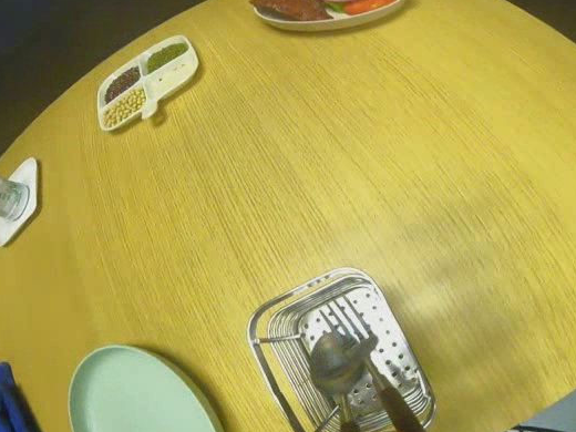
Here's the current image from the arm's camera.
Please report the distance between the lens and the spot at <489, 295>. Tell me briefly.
8.7in.
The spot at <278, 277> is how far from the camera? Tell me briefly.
Somewhere near 11.0in.
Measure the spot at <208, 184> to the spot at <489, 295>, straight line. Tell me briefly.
Approximately 10.7in.
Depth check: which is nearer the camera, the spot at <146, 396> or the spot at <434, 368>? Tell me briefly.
Should be the spot at <434, 368>.
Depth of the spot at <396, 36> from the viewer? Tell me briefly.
I'd say 14.0in.
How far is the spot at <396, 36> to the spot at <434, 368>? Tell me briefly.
About 15.8in.
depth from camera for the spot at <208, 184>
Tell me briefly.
Depth: 13.6in.
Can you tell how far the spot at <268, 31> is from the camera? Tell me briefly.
16.8in from the camera.
